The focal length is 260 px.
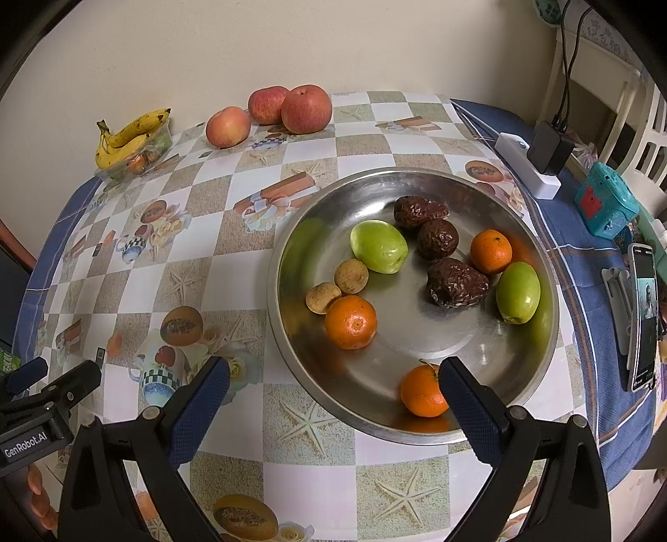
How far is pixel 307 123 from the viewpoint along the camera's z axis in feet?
1.00

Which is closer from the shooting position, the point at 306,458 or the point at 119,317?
the point at 306,458

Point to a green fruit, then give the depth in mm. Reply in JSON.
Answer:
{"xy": [378, 247], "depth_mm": 186}

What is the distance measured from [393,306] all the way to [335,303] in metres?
0.05

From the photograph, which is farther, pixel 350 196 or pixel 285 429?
pixel 350 196

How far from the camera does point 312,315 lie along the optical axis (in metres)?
0.19

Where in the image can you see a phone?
[642, 317]

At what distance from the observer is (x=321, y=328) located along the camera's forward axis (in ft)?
0.62

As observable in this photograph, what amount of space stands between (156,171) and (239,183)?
229 mm

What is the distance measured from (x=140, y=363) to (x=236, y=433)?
0.406 feet

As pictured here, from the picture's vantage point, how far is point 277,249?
0.19 metres

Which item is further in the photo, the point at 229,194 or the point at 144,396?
the point at 229,194

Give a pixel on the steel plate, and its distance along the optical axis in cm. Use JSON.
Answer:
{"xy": [417, 346], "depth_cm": 18.1}

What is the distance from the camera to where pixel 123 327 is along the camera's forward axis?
21.3cm

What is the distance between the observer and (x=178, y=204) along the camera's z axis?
0.942ft

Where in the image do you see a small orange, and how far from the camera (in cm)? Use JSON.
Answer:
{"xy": [423, 392], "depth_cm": 14.1}

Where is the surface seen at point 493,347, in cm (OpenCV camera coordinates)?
(12.9, 4.8, 17.1)

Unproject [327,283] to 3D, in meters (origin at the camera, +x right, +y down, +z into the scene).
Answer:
(-0.004, -0.002, 0.191)

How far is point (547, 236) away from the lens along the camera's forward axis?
8.08 inches

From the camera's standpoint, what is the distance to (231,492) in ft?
0.45

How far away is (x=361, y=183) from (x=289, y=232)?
85 millimetres
